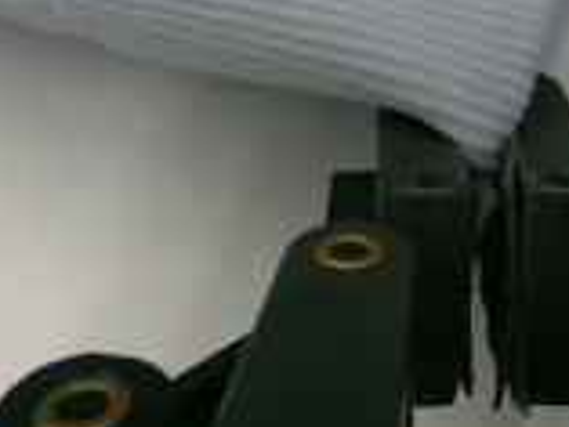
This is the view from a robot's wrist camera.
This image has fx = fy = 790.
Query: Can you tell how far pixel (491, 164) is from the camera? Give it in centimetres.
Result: It's 8.9 cm away.
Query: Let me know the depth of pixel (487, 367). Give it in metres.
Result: 0.095 m, roughly.
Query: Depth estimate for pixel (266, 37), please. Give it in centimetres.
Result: The depth is 9.6 cm.
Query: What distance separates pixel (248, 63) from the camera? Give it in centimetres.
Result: It's about 10.0 cm away.
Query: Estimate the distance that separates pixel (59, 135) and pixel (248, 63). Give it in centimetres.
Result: I get 5.1 cm.
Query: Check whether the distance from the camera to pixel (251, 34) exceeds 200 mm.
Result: No.
